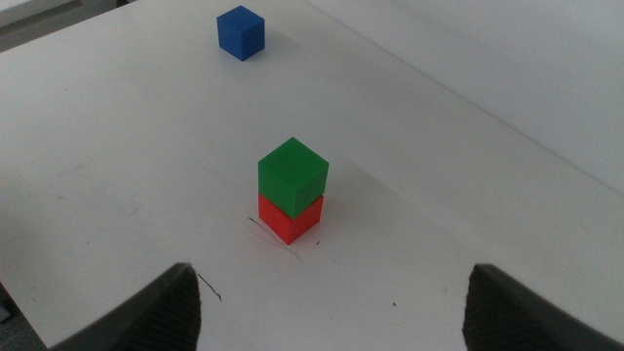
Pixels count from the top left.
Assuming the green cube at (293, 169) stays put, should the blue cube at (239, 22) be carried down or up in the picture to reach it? down
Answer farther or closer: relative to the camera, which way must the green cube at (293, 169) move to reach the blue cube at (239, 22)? farther
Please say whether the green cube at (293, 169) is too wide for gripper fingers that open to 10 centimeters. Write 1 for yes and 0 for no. 0
